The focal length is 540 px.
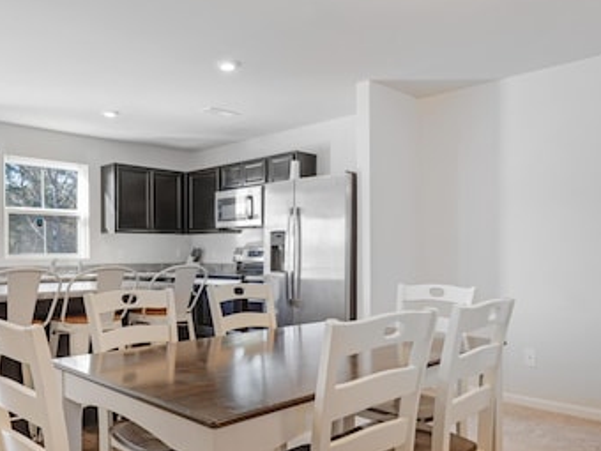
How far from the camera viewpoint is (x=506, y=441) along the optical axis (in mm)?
3363

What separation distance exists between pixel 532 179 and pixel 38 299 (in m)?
3.48

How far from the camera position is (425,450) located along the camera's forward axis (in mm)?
1866

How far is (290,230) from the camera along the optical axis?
473 centimetres

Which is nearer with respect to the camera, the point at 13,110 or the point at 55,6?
the point at 55,6

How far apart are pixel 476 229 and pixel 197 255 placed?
3.42 metres

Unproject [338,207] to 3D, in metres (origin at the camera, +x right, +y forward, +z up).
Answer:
(0.29, 4.38, 0.14)

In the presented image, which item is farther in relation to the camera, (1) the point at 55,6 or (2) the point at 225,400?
(1) the point at 55,6

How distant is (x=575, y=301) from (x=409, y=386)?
2.83 metres

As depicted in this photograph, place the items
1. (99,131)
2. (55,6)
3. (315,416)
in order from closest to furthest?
(315,416), (55,6), (99,131)

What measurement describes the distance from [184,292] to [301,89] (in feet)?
6.46

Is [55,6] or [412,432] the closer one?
[412,432]

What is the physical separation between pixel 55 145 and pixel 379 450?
16.7 ft

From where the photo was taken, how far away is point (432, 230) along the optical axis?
4638 millimetres

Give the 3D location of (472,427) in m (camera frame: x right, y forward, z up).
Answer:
(1.04, 3.40, -1.23)

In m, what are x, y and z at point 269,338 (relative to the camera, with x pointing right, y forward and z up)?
(-0.14, 2.27, -0.48)

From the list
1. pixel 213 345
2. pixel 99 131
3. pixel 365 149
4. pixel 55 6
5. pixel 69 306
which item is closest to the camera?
pixel 213 345

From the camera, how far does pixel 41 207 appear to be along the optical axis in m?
5.39

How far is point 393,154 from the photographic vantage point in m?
4.46

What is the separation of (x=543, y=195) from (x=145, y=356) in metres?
3.26

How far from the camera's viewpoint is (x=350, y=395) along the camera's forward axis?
1402 millimetres

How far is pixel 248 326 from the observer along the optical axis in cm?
263

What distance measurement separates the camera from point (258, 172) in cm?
559
